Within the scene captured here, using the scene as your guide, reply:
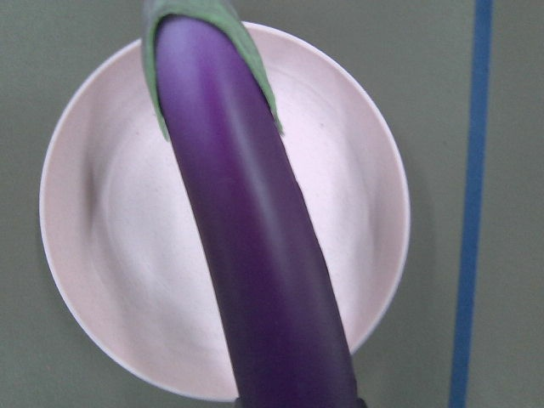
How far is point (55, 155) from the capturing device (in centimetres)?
21.5

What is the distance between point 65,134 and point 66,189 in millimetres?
31

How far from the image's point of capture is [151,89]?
0.456 ft

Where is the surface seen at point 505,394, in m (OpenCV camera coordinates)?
(0.141, 0.115, 0.237)

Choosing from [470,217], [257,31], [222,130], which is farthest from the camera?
[470,217]

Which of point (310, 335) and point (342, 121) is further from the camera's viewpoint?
point (342, 121)

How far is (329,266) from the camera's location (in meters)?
0.237

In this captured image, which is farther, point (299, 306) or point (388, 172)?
point (388, 172)

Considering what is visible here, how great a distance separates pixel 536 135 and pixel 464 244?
77mm

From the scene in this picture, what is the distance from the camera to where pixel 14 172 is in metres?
0.245

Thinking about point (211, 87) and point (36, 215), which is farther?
point (36, 215)

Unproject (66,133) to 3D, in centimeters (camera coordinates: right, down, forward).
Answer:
(-11.2, -4.0, 21.6)

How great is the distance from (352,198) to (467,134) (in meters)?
0.079

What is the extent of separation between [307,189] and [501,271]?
0.126m

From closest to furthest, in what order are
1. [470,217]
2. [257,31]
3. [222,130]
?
[222,130]
[257,31]
[470,217]

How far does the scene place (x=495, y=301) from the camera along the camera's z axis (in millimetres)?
237

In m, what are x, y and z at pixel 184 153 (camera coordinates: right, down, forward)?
(-0.029, -0.017, 0.132)

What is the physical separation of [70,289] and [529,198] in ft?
0.884

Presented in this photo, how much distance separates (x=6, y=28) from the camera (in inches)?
9.63

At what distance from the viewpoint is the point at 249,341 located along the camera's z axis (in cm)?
12.8

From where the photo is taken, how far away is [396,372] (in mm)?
240

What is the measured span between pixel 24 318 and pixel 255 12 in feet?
0.782

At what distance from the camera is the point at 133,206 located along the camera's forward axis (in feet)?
0.780
